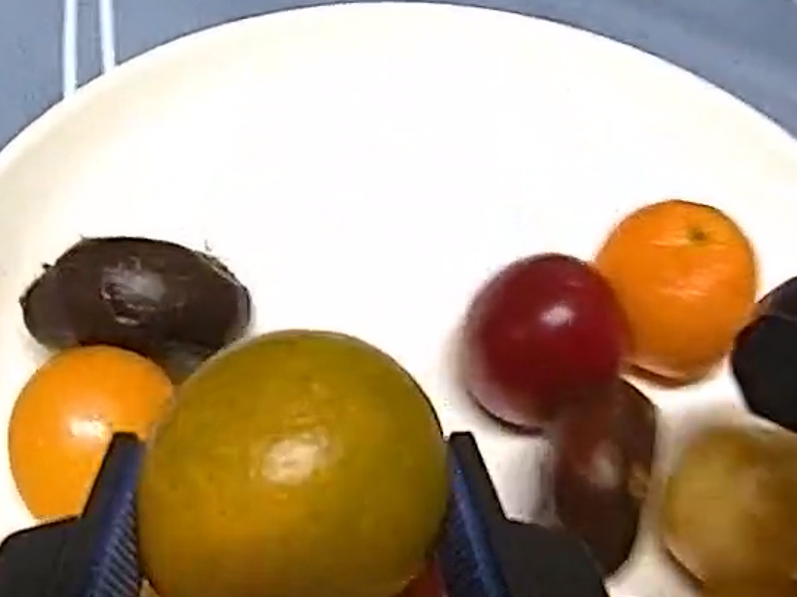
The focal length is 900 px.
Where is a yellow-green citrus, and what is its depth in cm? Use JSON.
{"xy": [288, 483], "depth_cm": 9.4}
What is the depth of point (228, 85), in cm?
24.6
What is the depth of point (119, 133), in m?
0.23
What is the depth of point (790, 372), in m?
0.13
